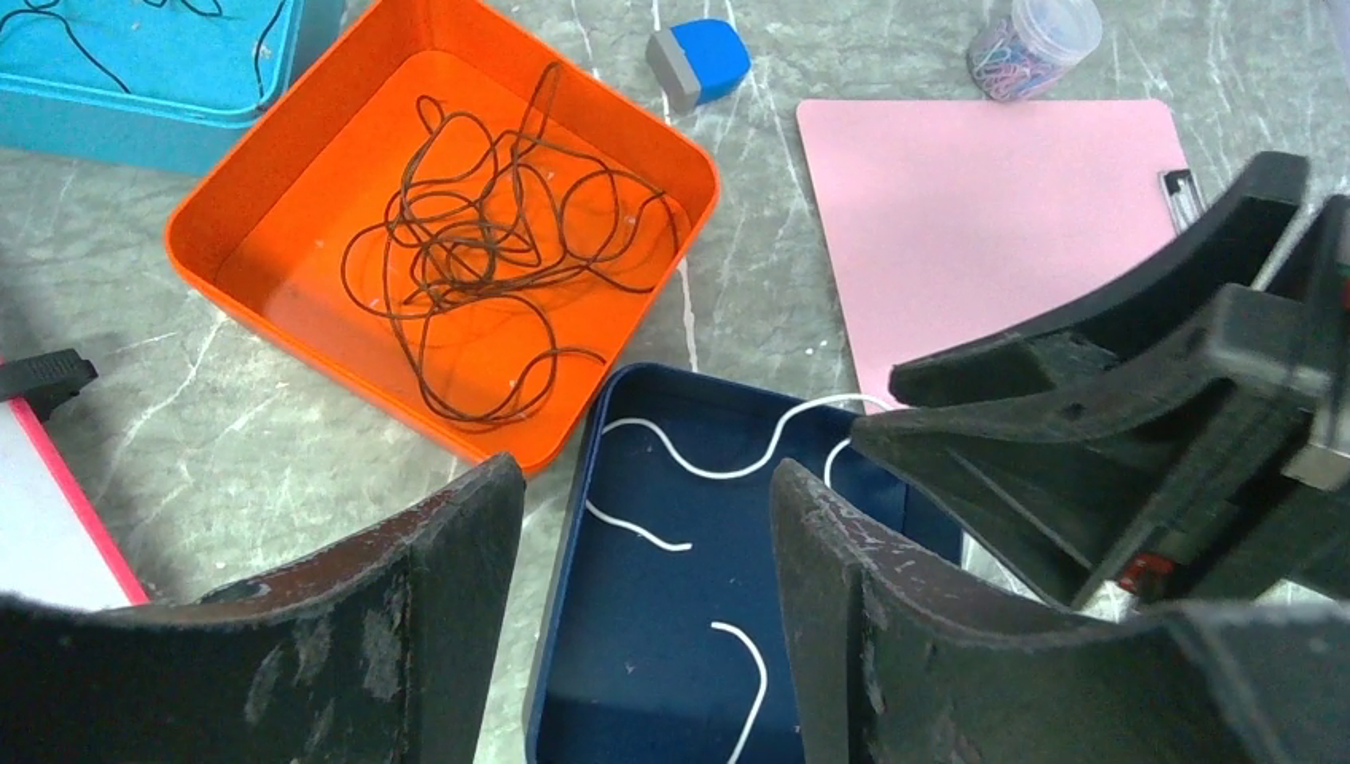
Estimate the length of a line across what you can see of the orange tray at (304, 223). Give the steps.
Actual span ~ 19.2 cm
Edge pixels: (275, 105), (629, 340)
Apparent span = sqrt((629 - 275)**2 + (340 - 105)**2) = 425 px
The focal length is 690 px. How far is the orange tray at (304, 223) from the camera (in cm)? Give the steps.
Depth = focal length * actual span / apparent span = 690 * 19.2 / 425 = 31.2 cm
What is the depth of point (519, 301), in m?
0.358
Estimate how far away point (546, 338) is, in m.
0.357
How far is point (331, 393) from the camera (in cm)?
32.8
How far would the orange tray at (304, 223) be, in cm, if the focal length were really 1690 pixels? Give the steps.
Depth = focal length * actual span / apparent span = 1690 * 19.2 / 425 = 76.3 cm
